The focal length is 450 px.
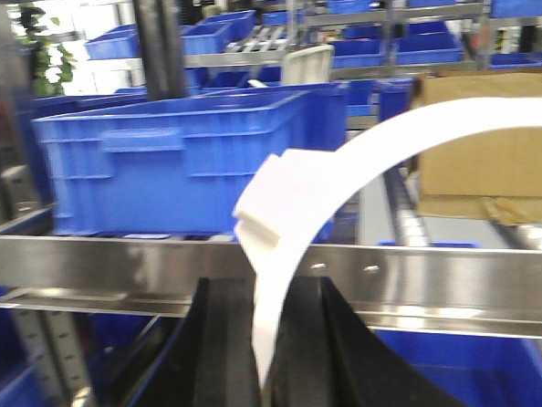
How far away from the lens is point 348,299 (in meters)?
0.533

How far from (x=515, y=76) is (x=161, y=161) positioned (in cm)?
48.3

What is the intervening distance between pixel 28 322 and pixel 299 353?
0.822 m

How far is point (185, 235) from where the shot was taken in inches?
24.11

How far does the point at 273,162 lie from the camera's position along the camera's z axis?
12.6 cm

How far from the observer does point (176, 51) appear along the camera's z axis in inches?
42.39

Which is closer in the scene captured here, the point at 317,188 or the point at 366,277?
the point at 317,188

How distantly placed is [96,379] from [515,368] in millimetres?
899

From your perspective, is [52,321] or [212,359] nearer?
[212,359]

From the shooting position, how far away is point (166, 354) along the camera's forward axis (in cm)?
8.5

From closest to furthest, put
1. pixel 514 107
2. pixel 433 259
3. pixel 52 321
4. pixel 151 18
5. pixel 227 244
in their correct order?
pixel 514 107 < pixel 433 259 < pixel 227 244 < pixel 52 321 < pixel 151 18

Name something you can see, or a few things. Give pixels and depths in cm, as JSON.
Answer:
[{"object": "white PVC pipe", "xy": [382, 144], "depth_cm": 10.4}, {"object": "cardboard box", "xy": [483, 149], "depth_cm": 66.9}, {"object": "blue bin", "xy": [173, 159], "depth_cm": 56.5}]

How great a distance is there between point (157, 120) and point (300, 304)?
0.469 m

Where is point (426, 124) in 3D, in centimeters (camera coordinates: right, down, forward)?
(3.6, -1.8, 10.4)

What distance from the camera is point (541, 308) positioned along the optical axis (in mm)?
494

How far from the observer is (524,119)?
10.3 cm

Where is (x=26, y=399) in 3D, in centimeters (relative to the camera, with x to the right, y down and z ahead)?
(-46.1, 37.0, 86.6)

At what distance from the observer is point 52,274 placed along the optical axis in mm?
578
